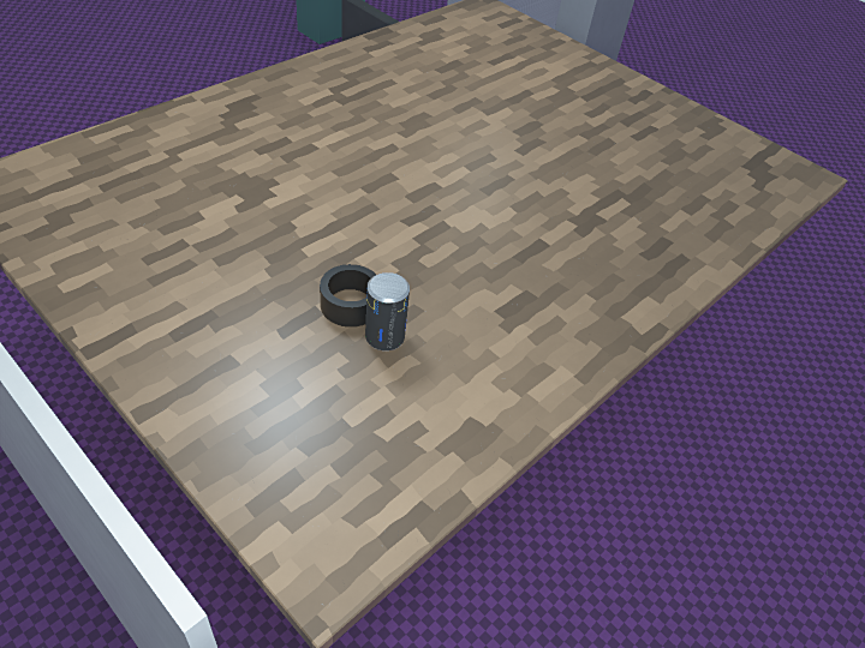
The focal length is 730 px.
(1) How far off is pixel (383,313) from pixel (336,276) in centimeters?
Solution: 16 centimeters
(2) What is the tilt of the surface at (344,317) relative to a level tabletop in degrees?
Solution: 90°
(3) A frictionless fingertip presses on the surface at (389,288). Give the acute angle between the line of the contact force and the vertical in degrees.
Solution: 0°
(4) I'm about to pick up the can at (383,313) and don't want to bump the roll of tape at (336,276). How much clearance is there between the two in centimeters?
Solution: 1 centimeter
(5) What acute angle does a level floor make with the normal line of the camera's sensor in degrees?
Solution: 47°
